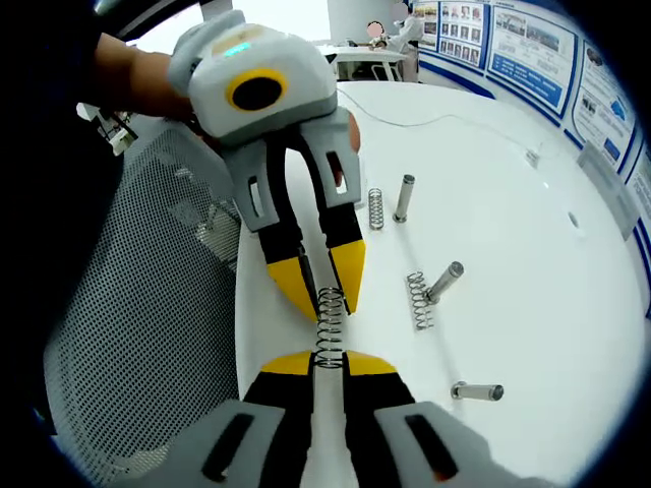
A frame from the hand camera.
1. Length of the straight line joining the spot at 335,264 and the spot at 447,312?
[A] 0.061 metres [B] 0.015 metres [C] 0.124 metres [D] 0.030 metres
C
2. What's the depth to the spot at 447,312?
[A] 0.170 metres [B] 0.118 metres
A
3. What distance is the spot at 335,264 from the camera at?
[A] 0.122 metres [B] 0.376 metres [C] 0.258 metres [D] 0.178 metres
A
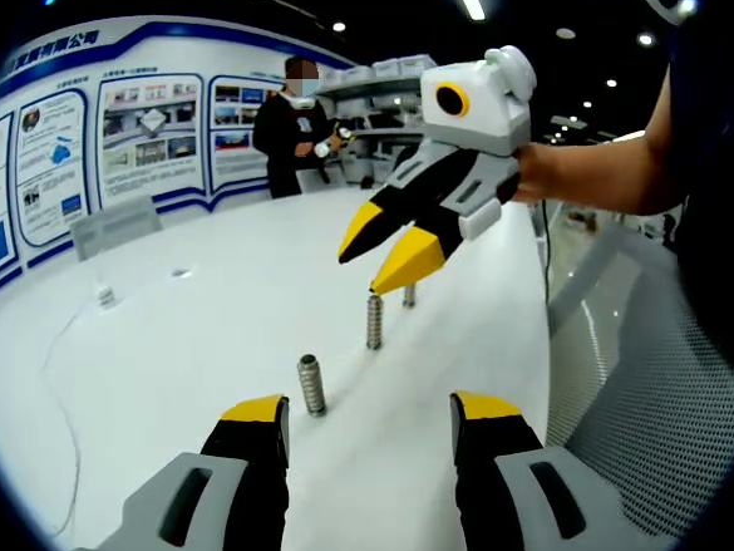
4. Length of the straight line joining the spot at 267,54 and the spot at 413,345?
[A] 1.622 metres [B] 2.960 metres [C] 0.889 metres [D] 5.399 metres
B
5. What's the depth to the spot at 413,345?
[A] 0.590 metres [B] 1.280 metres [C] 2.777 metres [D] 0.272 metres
D
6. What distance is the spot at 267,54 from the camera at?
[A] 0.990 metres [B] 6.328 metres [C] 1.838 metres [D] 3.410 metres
C
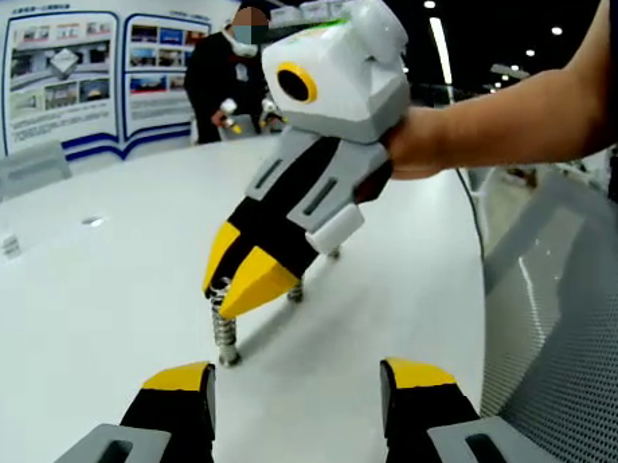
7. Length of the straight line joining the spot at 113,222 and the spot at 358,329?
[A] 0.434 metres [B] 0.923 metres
A
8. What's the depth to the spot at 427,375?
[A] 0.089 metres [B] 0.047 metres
A
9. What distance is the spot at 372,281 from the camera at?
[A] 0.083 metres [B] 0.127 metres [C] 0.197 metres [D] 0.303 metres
D
